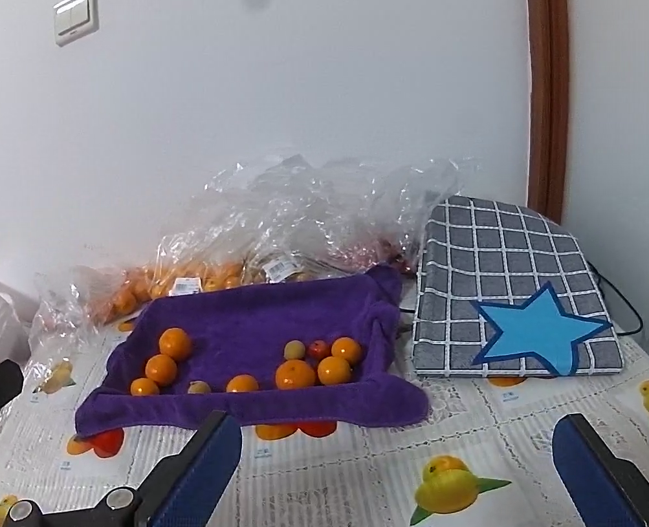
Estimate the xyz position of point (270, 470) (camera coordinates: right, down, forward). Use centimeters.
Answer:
(-5.4, 18.3, 32.3)

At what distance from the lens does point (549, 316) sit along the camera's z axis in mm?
409

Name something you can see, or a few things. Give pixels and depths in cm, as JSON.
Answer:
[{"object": "small red fruit", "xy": [317, 348], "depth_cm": 43.8}, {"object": "blue star", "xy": [543, 330], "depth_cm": 39.1}, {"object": "purple towel", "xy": [261, 311], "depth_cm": 54.7}]

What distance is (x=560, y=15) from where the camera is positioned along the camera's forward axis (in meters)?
0.500

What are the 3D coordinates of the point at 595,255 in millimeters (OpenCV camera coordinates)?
(459, -25, 571)

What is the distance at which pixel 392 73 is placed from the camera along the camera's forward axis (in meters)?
0.605

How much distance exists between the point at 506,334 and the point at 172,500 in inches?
16.01

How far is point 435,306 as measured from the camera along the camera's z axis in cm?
46.5

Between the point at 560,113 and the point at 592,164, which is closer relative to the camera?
the point at 592,164

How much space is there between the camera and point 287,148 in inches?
25.56

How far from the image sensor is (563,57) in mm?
534

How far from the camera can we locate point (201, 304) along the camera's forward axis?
55.6 centimetres

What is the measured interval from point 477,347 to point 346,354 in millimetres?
140

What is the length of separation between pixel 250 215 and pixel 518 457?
51.9 cm

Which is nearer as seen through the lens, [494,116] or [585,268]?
[585,268]

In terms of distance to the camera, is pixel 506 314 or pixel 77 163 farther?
pixel 77 163

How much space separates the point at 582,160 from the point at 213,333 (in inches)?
25.58

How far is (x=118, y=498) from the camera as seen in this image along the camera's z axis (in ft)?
0.220
